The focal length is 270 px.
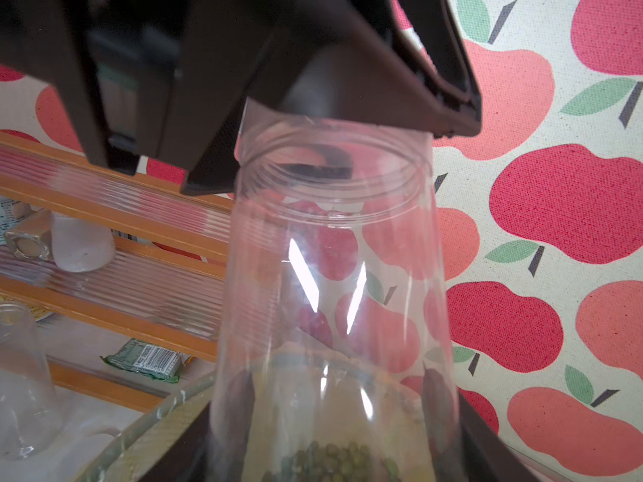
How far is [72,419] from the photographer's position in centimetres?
38.5

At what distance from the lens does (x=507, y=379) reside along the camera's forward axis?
0.464m

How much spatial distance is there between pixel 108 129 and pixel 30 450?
492 millimetres

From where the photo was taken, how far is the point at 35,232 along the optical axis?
14.88 inches

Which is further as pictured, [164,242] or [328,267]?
[164,242]

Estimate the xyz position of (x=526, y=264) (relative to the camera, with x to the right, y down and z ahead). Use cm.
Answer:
(31.4, 3.3, 39.9)

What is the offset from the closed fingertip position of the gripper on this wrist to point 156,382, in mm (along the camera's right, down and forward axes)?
(-253, 150, 327)

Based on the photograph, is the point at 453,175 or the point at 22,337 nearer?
the point at 22,337

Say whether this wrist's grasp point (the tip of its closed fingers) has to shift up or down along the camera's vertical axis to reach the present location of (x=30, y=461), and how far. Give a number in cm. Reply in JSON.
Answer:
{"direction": "down", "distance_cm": 19.4}

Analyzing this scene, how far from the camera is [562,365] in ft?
1.381

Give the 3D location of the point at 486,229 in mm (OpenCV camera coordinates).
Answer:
(256, -16, 406)

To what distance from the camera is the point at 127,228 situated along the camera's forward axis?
261mm

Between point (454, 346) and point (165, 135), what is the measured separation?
54.6 centimetres

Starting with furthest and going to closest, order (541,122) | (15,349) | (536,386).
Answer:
(536,386) > (541,122) > (15,349)

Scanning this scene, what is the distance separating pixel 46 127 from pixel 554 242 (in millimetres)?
884

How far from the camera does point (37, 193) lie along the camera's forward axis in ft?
0.890

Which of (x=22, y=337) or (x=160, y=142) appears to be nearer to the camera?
(x=160, y=142)

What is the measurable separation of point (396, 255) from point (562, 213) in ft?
1.416

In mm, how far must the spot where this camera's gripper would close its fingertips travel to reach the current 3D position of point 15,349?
386

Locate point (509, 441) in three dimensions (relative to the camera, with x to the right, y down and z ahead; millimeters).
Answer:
(352, 348, 496)

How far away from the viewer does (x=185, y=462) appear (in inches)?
2.42

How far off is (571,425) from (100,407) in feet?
2.418

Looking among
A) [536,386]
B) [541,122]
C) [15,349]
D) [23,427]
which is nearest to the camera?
[15,349]

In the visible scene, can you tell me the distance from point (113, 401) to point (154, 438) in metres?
0.328

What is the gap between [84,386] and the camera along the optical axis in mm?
402

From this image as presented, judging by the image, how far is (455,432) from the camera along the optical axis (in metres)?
0.068

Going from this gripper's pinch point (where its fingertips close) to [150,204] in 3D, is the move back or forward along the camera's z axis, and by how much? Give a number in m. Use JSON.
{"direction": "forward", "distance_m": 0.206}
